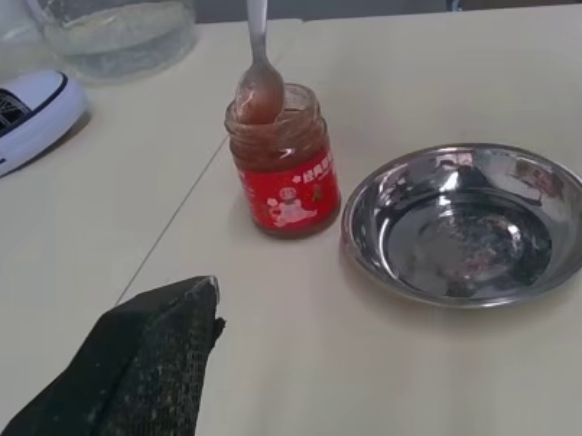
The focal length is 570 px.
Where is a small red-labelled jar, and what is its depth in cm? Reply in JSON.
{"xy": [283, 159], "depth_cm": 31.5}
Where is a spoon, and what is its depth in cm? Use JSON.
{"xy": [260, 88], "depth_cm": 30.3}
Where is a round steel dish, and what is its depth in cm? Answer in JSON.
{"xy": [462, 224], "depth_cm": 33.8}
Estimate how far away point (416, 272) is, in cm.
31.3
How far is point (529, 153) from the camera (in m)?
0.342
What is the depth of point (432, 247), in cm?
32.7
